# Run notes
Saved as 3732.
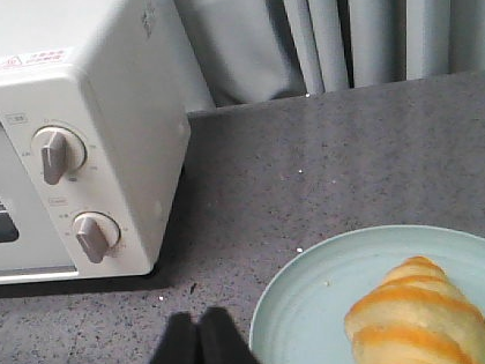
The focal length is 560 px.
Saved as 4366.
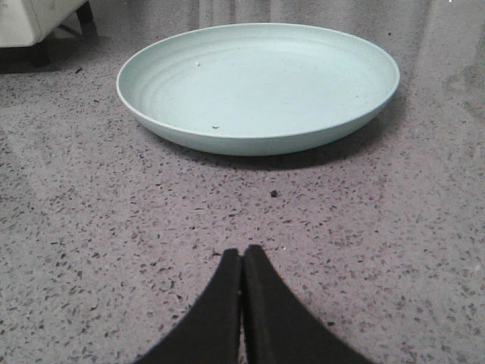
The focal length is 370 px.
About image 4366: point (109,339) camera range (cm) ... 14.1
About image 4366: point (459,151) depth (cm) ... 22.8
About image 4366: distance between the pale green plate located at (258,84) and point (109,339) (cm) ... 21.9
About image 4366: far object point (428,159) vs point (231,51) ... point (231,51)
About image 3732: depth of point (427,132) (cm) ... 57.4
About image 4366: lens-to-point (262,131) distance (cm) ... 24.8
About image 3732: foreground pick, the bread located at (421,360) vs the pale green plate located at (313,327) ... bread
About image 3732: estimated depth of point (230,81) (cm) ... 71.8
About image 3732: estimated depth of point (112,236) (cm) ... 41.5
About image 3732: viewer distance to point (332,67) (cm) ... 66.2
